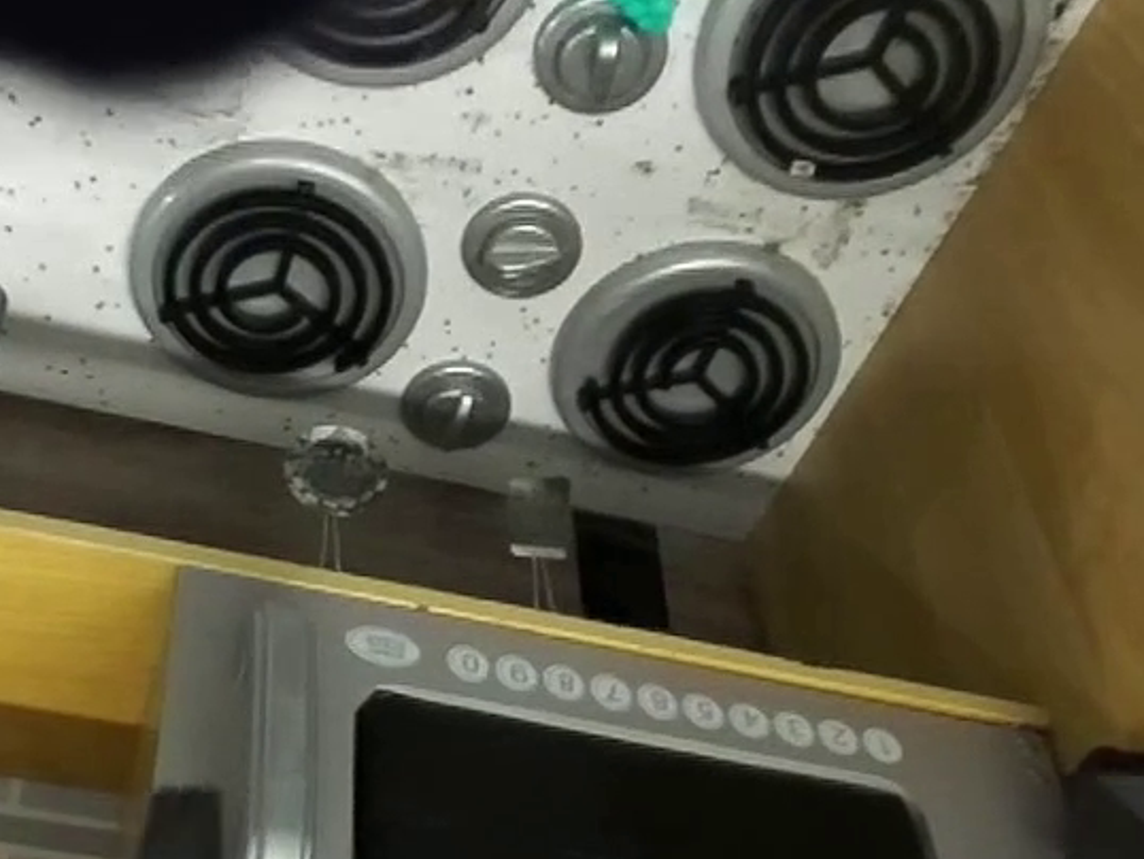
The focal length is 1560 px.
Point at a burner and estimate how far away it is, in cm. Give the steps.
Location: (273, 256)
Edges: (132, 268), (422, 268)
Span in pixels = 422 - 132 = 290 px
Real span ≈ 13.0 cm
Depth = focal length · real span / span in pixels = 1560 · 13.0 / 290 = 69.9 cm
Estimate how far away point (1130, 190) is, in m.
0.57
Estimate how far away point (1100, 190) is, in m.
0.59
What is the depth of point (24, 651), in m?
0.56
